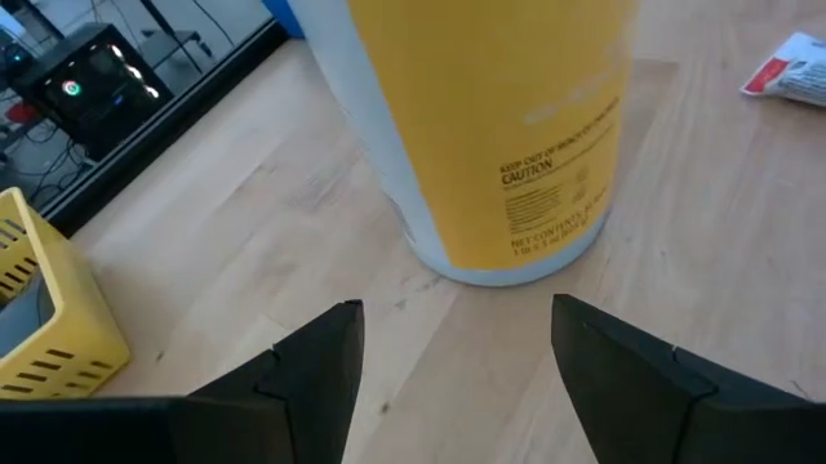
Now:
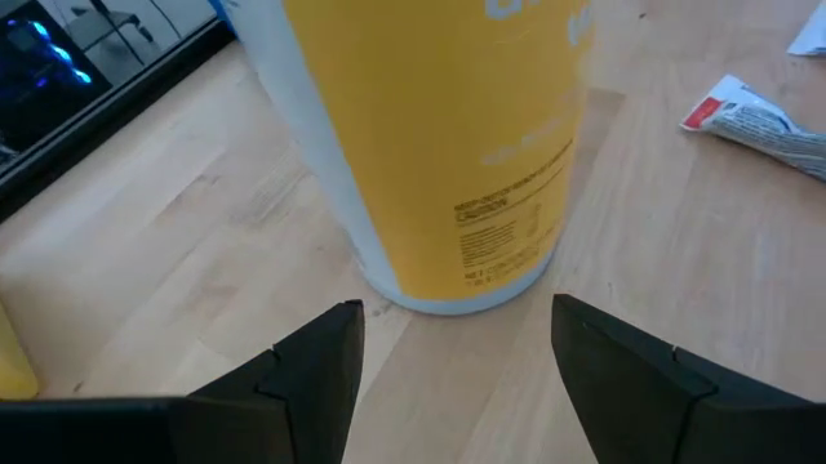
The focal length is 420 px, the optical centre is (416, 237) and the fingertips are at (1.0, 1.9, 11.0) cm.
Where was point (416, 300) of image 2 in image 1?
[464, 271]
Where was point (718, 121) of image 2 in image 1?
[784, 82]
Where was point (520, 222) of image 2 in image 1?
[566, 186]
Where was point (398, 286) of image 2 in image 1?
[446, 257]
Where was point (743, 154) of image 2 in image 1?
[816, 116]
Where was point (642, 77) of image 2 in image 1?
[696, 44]
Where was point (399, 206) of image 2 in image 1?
[445, 169]
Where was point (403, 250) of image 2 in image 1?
[450, 216]
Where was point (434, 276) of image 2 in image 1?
[481, 244]
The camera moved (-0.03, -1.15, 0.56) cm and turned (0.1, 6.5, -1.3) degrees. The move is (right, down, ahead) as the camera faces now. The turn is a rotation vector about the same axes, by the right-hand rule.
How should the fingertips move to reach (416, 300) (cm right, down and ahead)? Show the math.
Same point in image 1: (464, 271)
Lens distortion: small
Corrected for the turn = (464, 271) rotated by (-0.1, -6.5, 1.3) degrees = (415, 272)
Disparity in y = 272 - 300 = -28 px
Pixels from centre = 272 - 237 = 35 px
Depth = (focal length × move down - pixels from centre × move ahead) / disparity = (420 × (-1.15) - 35 × 0.56) / (-28) = (-483 - 19.6) / (-28) = -502.6 / (-28) = 17.9 cm
Right of the camera = (x - centre x) × depth / focal length = (416 - 416) × 17.9 / 420 = 0.0 cm
Down from the camera = (y - centre y) × depth / focal length = (300 - 237) × 17.9 / 420 = 2.7 cm
Offset = (right, down, depth) - fingertips = (0.0, 2.7, 17.9) - (1.0, 1.9, 11.0) = (-1.0, 0.8, 6.9) cm
Between the fingers? no
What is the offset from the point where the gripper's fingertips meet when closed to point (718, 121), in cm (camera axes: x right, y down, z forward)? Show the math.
Same point in image 1: (784, 82)
Lens distortion: small
Corrected for the turn = (784, 82) rotated by (-0.1, -6.5, 1.3) degrees = (710, 103)
Disparity in y = 103 - 121 = -18 px
Pixels from centre = 103 - 237 = -134 px
Depth = (focal length × move down - pixels from centre × move ahead) / disparity = (420 × (-1.15) - (-134) × 0.56) / (-18) = (-483 - (-75.04)) / (-18) = -407.96 / (-18) = 22.7 cm
Right of the camera ≈ 16.6 cm
Down from the camera ≈ -6.4 cm
Offset = (right, down, depth) - fingertips = (16.6, -6.4, 22.7) - (1.0, 1.9, 11.0) = (15.6, -8.3, 11.7) cm
Between the fingers? no
